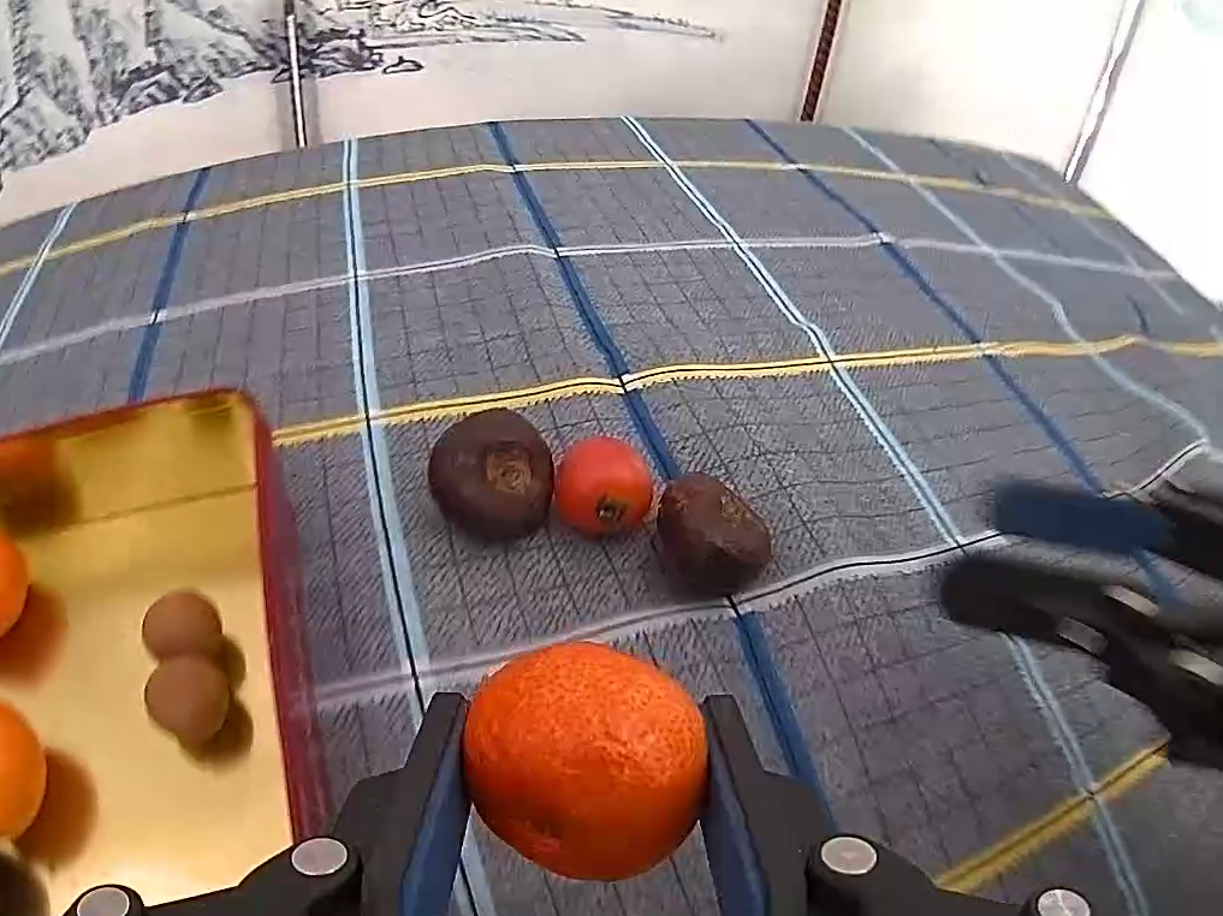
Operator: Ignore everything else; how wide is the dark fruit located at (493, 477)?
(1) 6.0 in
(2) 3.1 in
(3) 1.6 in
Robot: (3)
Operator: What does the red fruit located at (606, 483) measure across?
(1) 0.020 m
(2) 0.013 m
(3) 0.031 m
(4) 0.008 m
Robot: (3)
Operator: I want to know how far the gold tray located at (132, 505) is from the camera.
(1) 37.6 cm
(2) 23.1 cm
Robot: (2)
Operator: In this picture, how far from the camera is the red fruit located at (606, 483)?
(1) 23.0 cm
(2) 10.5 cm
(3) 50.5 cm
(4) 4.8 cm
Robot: (1)
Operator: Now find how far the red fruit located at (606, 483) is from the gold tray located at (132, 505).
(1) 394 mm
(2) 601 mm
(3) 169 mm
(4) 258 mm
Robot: (3)
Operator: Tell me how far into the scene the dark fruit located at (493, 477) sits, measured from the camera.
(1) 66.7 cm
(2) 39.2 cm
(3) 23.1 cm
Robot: (3)
